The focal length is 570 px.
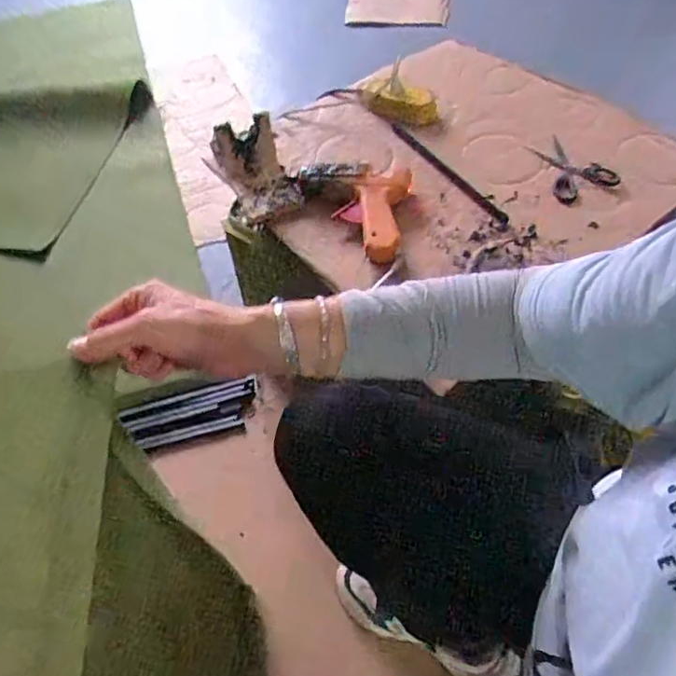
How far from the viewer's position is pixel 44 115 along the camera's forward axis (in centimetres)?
131.1

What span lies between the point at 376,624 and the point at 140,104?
128.0cm

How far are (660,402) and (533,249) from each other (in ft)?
1.339

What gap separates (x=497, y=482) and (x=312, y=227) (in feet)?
1.321

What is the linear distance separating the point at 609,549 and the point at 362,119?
71.4 cm

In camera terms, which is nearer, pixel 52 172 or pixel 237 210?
pixel 237 210

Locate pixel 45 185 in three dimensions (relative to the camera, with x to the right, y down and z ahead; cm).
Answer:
(-68.9, -36.1, 134.4)

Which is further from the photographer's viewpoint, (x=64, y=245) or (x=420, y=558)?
(x=64, y=245)

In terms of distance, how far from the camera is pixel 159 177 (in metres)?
1.406

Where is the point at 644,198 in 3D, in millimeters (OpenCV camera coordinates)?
(412, -188, 748)

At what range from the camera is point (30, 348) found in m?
1.442

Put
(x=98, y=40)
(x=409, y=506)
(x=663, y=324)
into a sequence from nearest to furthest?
(x=663, y=324), (x=409, y=506), (x=98, y=40)

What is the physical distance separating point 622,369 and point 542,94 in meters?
0.679

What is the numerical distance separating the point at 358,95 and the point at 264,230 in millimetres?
280

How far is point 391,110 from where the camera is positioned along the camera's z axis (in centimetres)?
84.0

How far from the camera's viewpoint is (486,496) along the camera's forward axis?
527mm

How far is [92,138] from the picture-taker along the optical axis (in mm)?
1352

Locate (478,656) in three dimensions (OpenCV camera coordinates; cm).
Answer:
(16.8, 37.8, 67.5)

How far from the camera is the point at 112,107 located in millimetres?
1368

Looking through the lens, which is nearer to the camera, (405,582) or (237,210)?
(405,582)

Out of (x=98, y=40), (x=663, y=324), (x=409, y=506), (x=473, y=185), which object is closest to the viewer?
(x=663, y=324)

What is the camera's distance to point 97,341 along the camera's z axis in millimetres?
373

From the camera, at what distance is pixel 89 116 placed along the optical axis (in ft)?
4.432
